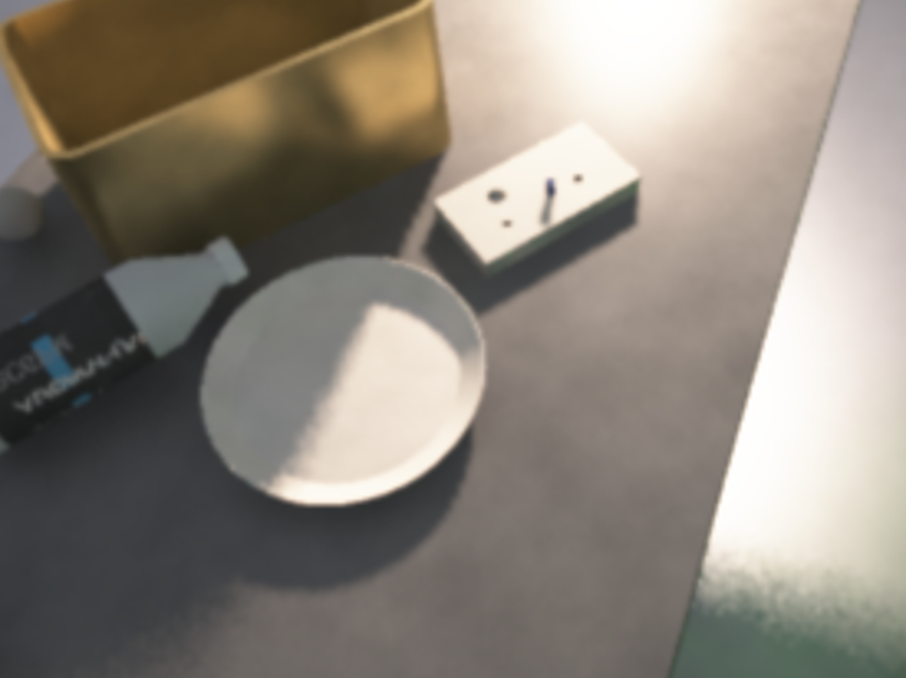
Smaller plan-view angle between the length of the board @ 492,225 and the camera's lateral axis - 32°
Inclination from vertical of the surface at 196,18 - 0°
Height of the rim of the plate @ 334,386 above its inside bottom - 0.5 in
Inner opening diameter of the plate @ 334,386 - 7.0 in
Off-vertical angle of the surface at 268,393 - 90°
